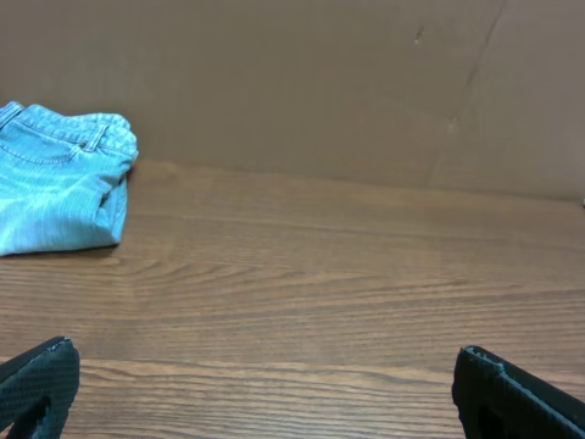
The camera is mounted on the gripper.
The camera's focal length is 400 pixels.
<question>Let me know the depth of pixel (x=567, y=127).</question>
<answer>Looks like 0.650m.</answer>
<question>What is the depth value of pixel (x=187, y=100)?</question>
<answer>I'd estimate 0.544m.</answer>
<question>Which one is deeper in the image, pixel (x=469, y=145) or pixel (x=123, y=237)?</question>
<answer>Pixel (x=469, y=145), I'd say.</answer>
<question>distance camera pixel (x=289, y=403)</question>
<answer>It's 0.276m away.</answer>
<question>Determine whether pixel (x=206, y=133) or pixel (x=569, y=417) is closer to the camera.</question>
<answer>Pixel (x=569, y=417), by the look of it.</answer>
